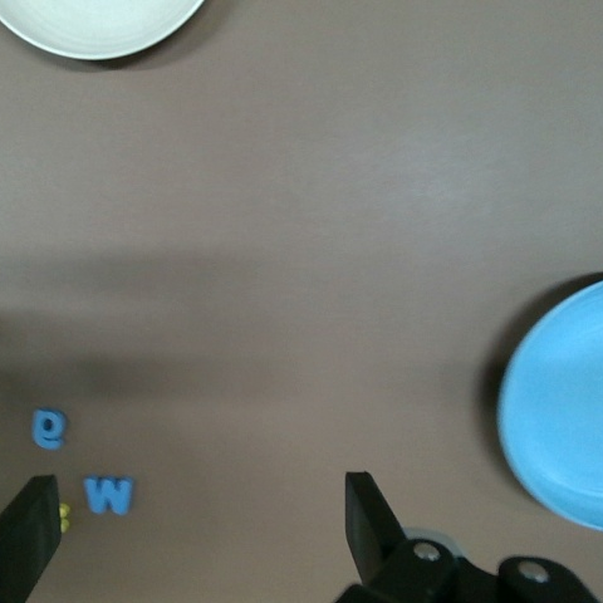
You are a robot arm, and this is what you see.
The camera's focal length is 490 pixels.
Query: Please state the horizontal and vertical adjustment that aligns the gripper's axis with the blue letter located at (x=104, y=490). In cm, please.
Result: It's 9.7 cm left and 12.6 cm down.
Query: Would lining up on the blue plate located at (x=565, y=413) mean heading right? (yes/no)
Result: Yes
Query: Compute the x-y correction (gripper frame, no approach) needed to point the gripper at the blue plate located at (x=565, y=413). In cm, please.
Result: Shift 26.5 cm right and 4.8 cm down.
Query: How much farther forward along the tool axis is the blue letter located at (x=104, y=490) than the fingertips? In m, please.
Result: I'd say 0.233 m.
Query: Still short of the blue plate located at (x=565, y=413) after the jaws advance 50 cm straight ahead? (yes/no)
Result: No
